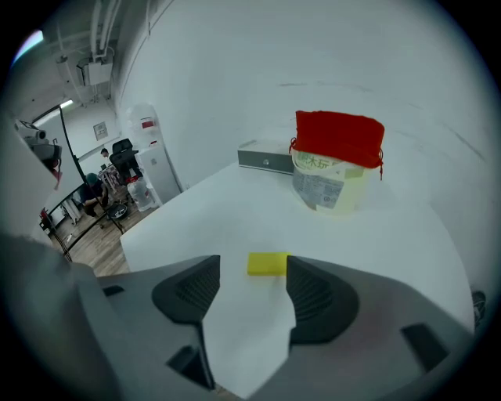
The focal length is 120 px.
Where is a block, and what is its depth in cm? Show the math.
Position in the image: (268, 265)
Opposite edges: (268, 252), (268, 276)
Size in the image = 276 − 252 = 24 px
Real size ≈ 3.1 cm
Distance from the camera = focal length × real size ÷ size in the image = 120 × 3.1 ÷ 24 = 15.5 cm
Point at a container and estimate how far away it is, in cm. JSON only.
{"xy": [336, 169], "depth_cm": 16.4}
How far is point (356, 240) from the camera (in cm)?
16.0
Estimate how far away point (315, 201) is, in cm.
21.9
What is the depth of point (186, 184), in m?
1.156
